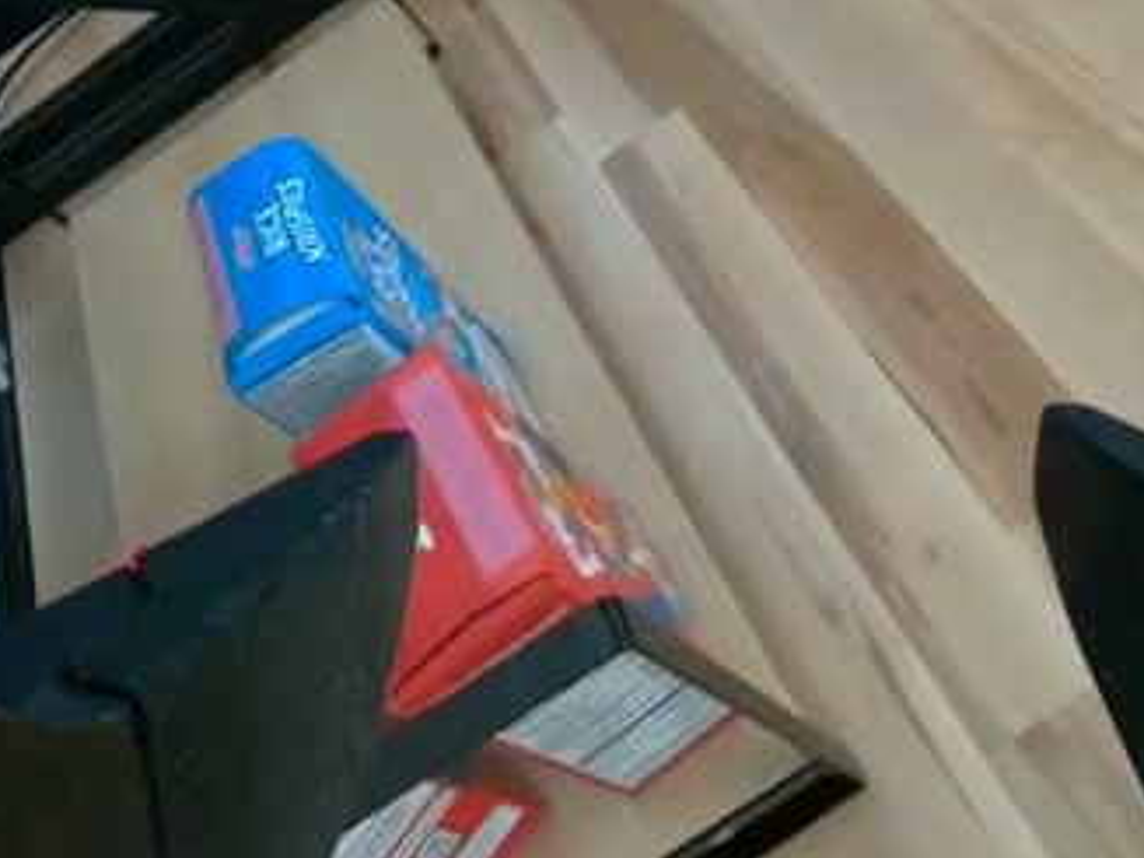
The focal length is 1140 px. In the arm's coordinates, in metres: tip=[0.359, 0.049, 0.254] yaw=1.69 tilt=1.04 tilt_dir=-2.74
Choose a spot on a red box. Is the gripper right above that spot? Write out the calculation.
Red box: at (530, 551)
Where the gripper would land: (1080, 847)
Error right in the image ≈ -0.075 m
Error up in the image ≈ 0.035 m
Image right, in the arm's axes = (cos(yaw), sin(yaw)) = (cos(1.69), sin(1.69)) = (-0.119, 0.993)
Image up, in the arm's axes = (-sin(yaw), cos(yaw)) = (-0.993, -0.119)
Move = error right × image right + error up × image up = -0.075 × (-0.119, 0.993) + 0.035 × (-0.993, -0.119) = (-0.026, -0.079) m
Goal = tip + move = (0.359, 0.049) + (-0.026, -0.079) = (0.333, -0.030) m
Distance to move = √((-0.026)² + (-0.079)²) = 0.083 m
Lined up (within 0.02 m)? 0.083 ≥ 0.02, so no
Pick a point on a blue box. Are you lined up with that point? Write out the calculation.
Blue box: at (327, 295)
Where the gripper would land: (1080, 847)
Error right in the image ≈ -0.131 m
Error up in the image ≈ 0.106 m
Image right, in the arm's axes = (cos(yaw), sin(yaw)) = (cos(1.69), sin(1.69)) = (-0.119, 0.993)
Image up, in the arm's axes = (-sin(yaw), cos(yaw)) = (-0.993, -0.119)
Move = error right × image right + error up × image up = -0.131 × (-0.119, 0.993) + 0.106 × (-0.993, -0.119) = (-0.090, -0.143) m
Goal = tip + move = (0.359, 0.049) + (-0.090, -0.143) = (0.269, -0.094) m
Distance to move = √((-0.090)² + (-0.143)²) = 0.169 m
Lined up (within 0.02 m)? 0.169 ≥ 0.02, so no
